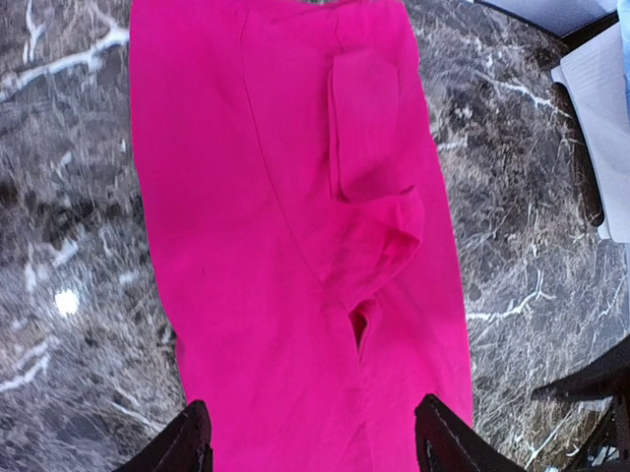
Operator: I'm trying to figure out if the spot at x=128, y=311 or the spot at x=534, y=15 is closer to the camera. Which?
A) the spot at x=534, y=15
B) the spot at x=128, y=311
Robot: B
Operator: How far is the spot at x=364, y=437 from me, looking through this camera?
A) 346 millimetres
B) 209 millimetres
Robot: B
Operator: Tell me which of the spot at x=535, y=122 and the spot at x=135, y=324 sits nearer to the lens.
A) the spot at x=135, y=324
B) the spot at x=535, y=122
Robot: A
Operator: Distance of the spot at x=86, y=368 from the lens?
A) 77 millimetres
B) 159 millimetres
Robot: B
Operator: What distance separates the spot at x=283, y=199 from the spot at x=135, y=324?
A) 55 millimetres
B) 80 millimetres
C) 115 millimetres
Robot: C
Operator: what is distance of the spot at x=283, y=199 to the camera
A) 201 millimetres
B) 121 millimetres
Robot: A
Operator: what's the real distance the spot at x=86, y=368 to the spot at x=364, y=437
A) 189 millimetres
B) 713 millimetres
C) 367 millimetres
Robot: A
